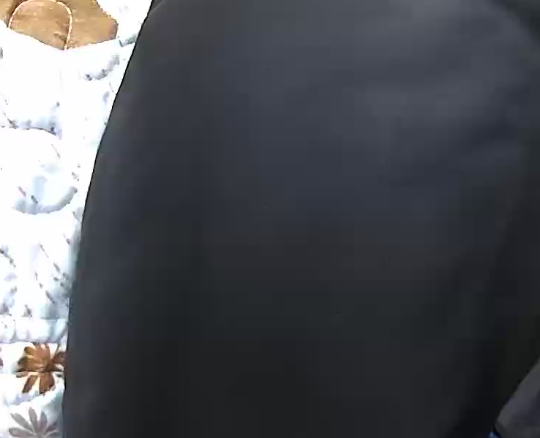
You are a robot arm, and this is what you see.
How far is the surface at <276, 363> from me, looking through this camera (millimetres)?
79 mm
In terms of depth, which comes first from the camera: the surface at <18, 287> or the surface at <347, 437>?
the surface at <347, 437>
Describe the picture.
A smooth black piece of fabric covers most of the view, lying on a white quilted cloth with brown and grey patterns.
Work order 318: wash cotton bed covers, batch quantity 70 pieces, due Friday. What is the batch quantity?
70 pieces
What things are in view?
black fabric, patterned quilted cloth
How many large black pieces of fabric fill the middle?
There is one large black piece of fabric.
What's the depth of the surface at <47, 351> in this frame (millimetres)?
135 mm
